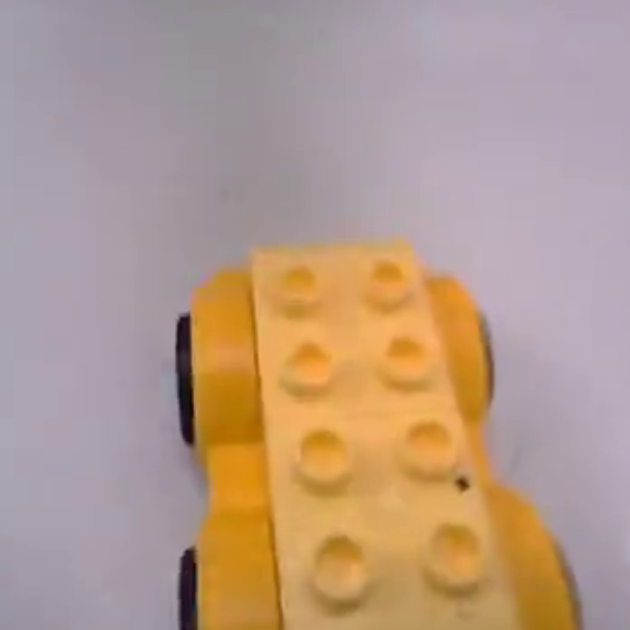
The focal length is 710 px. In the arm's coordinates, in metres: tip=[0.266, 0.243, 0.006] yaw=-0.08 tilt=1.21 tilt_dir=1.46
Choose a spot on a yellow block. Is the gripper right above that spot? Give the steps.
Yellow block: at (390, 560)
Going straight down, the gripper lands at: (307, 535)
Gap right in the image: about 0.011 m
Gap up in the image: about -0.004 m
Image right, in the arm's axes = (cos(yaw), sin(yaw)) = (cos(-0.08), sin(-0.08)) = (0.997, -0.080)
Image up, in the arm's axes = (-sin(yaw), cos(yaw)) = (0.080, 0.997)
Move = gap right * image right + gap up * image up = 0.011 * (0.997, -0.080) + (-0.004) * (0.080, 0.997) = (0.011, -0.005) m
Goal = tip + move = (0.266, 0.243) + (0.011, -0.005) = (0.277, 0.238) m
Length of the move = sqrt(0.011^2 + (-0.005)^2) = 0.012 m
Lined up (within 0.02 m)? 0.012 < 0.02, so yes
